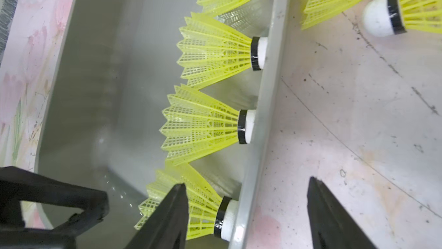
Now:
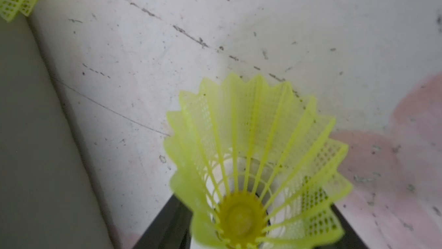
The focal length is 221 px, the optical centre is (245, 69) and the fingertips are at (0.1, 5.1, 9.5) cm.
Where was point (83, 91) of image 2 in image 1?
[296, 91]
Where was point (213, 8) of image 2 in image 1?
out of view
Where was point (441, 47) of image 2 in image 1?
out of view
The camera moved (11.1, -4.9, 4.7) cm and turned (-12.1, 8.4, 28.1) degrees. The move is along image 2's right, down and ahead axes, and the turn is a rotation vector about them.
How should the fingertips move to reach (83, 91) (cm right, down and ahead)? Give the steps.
In image 1: (296, 91)
Lens distortion: small
Without the rotation = (296, 91) rotated by (12.1, -8.4, -28.1) degrees = (257, 27)
Disparity in x = 257 - 83 = 174 px
Pixels from centre = 257 - 245 = 12 px
Depth = (focal length · move right - pixels from centre · move ahead) / disparity = (221 · 11.1 - 12 · 4.7) / 174 = (2453.1 - 56.4) / 174 = 2396.7 / 174 = 13.8 cm
Right of the camera = (x - centre x) · depth / focal length = (83 - 245) · 13.8 / 221 = -10.1 cm
Down from the camera = (y - centre y) · depth / focal length = (91 - 69) · 13.8 / 221 = 1.4 cm
Offset = (right, down, depth) - fingertips = (-10.1, 1.4, 13.8) - (0.1, 5.1, 9.5) = (-10.2, -3.7, 4.3) cm
If I closed now, would that point be between the fingertips? no
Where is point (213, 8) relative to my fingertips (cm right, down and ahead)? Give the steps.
In image 1: out of view, so can't triangulate
Depth ≈ 10.3 cm
Right of the camera ≈ -1.5 cm
Down from the camera ≈ -2.6 cm
Offset = (right, down, depth) - fingertips = (-1.5, -2.6, 10.3) - (0.1, 5.1, 9.5) = (-1.6, -7.7, 0.8) cm
If I closed now, would that point be between the fingertips? no
